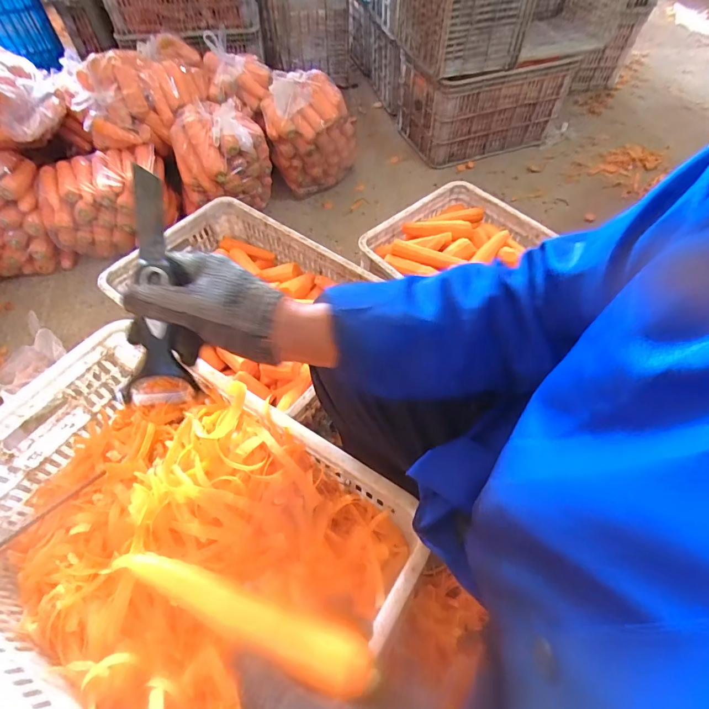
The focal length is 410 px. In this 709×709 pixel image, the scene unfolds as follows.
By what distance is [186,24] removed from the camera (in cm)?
167.8

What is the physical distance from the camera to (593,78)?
172.2 centimetres

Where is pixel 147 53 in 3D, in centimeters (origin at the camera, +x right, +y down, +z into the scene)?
(-75.8, -110.5, 148.6)

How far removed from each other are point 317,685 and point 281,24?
2.52 metres

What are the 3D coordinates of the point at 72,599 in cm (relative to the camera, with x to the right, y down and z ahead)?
(-38.5, 33.4, 55.3)

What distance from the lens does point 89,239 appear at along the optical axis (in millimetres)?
1167

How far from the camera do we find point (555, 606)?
238 mm

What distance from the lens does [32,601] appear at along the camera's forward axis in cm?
58.5

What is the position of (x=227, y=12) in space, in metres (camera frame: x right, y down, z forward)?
(-0.537, -1.441, 1.709)

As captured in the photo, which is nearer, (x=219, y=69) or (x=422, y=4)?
(x=219, y=69)

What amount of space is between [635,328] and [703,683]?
5.85 inches

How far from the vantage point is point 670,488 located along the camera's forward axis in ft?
0.59

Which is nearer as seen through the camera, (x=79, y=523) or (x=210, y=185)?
(x=79, y=523)

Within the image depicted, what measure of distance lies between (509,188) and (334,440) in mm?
1099

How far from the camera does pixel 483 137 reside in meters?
1.45

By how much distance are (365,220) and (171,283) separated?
42.58 inches

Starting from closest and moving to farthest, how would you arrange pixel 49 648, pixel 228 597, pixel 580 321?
pixel 228 597
pixel 580 321
pixel 49 648

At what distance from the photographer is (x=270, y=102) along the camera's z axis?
1206mm

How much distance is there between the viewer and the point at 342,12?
79.40 inches

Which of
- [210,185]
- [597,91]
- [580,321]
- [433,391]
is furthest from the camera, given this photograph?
[597,91]

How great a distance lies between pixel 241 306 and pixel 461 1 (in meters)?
1.29

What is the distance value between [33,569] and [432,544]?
1.971ft

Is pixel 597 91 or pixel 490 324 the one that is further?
pixel 597 91
